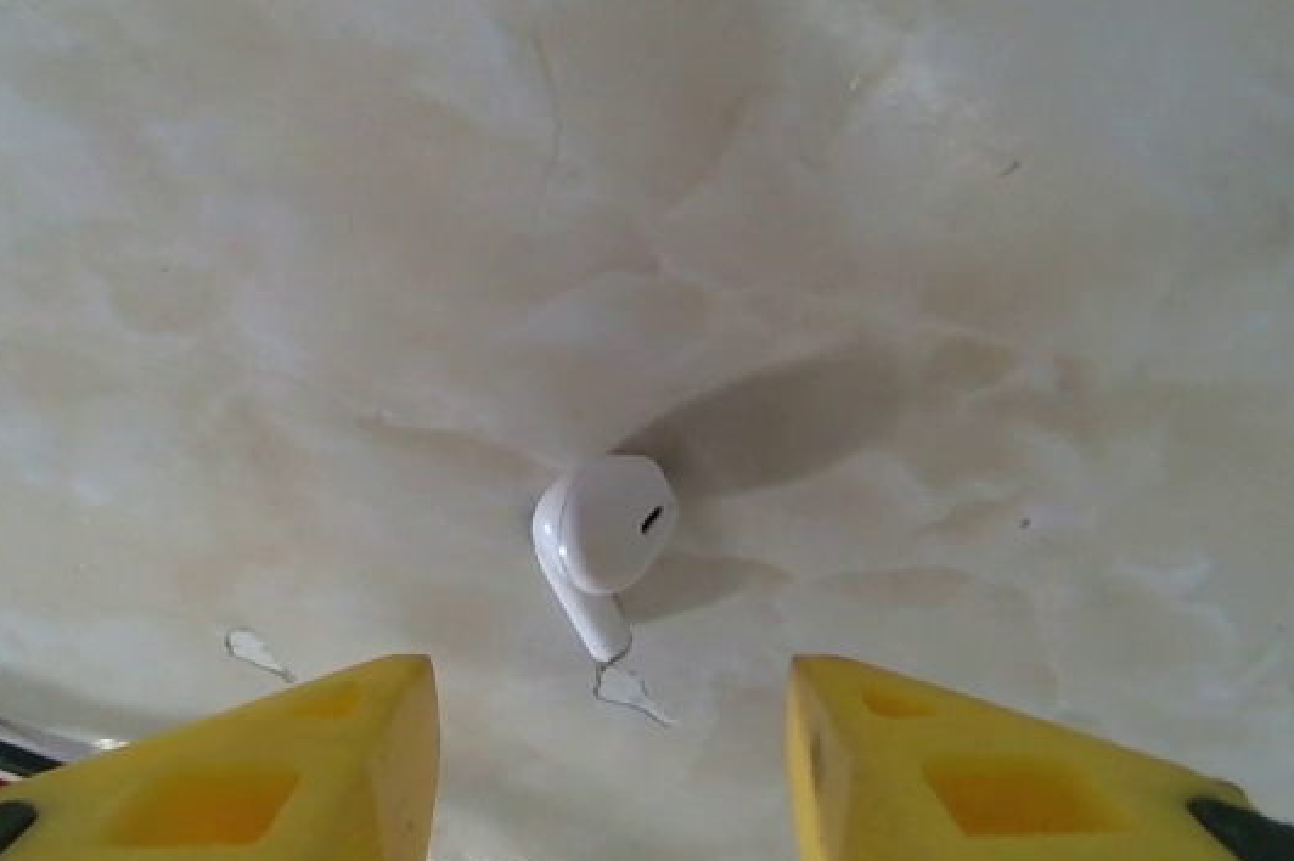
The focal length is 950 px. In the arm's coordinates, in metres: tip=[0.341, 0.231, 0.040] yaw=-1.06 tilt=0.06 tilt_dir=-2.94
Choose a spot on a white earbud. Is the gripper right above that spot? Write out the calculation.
White earbud: at (606, 531)
Going straight down, the gripper lands at: (622, 565)
Gap right in the image ≈ -0.001 m
Gap up in the image ≈ 0.004 m
Image right, in the arm's axes = (cos(yaw), sin(yaw)) = (cos(-1.06), sin(-1.06)) = (0.489, -0.872)
Image up, in the arm's axes = (-sin(yaw), cos(yaw)) = (0.872, 0.489)
Move = gap right × image right + gap up × image up = -0.001 × (0.489, -0.872) + 0.004 × (0.872, 0.489) = (0.003, 0.003) m
New position = tip + move = (0.341, 0.231) + (0.003, 0.003) = (0.344, 0.234) m
Distance to move = √(0.003² + 0.003²) = 0.004 m
Lined up (within 0.02 m)? 0.004 < 0.02, so yes
